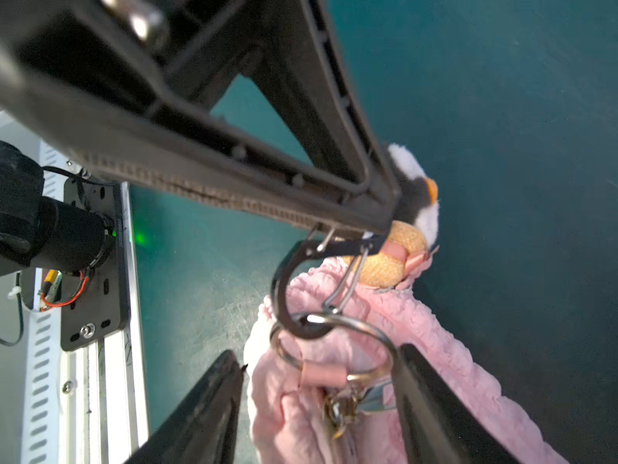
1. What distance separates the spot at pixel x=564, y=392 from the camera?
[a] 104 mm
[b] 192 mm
b
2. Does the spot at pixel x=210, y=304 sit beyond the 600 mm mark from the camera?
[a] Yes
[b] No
b
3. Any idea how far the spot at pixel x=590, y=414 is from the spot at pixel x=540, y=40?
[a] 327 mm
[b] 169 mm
a
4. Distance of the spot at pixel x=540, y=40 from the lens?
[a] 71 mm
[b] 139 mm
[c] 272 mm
c
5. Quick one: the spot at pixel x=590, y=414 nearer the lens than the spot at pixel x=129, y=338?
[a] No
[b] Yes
b
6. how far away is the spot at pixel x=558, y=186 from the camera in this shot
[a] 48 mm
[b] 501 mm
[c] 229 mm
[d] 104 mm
c
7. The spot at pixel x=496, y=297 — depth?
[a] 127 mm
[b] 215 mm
b
